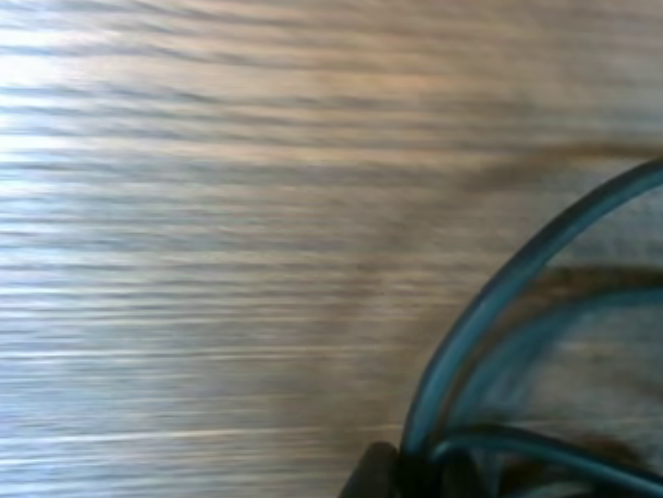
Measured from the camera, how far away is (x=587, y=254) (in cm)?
10.4

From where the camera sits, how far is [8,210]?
0.103m

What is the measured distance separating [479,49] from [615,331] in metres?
0.056

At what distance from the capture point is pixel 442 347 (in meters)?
0.101

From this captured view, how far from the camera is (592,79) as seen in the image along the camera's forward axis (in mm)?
100

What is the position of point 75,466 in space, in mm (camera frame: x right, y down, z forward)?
(-42, 37, 111)

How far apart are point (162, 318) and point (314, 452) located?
3.5 centimetres

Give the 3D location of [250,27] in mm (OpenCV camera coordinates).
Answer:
(-12, -34, 98)

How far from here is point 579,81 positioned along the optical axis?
0.329 ft

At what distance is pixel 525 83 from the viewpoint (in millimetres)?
100

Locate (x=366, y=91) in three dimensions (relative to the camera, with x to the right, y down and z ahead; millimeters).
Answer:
(6, -25, 100)

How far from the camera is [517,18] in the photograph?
9.8 cm

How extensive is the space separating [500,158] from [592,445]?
0.057 metres

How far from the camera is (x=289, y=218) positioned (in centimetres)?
10.4

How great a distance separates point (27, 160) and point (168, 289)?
2.8 cm

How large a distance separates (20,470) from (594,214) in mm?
105

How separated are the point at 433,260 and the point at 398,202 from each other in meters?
0.012

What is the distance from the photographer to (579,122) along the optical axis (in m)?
0.101
